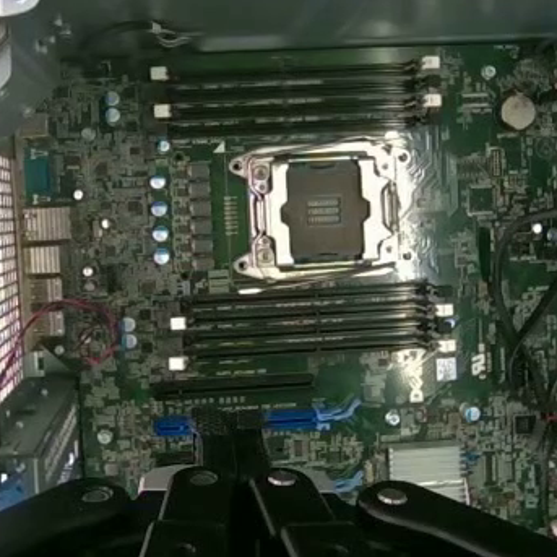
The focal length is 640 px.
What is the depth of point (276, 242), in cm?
35.4
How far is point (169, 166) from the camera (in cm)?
35.8
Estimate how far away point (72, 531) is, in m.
0.091
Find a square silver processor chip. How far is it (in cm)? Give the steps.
Pixel: (327, 202)
Edge pixels: (250, 214), (406, 203)
Apparent span = sqrt((406 - 250)**2 + (214 - 203)**2) = 156 px
Physical span ~ 8.9 cm
Depth = focal length * physical span / apparent span = 640 * 8.9 / 156 = 36.5 cm
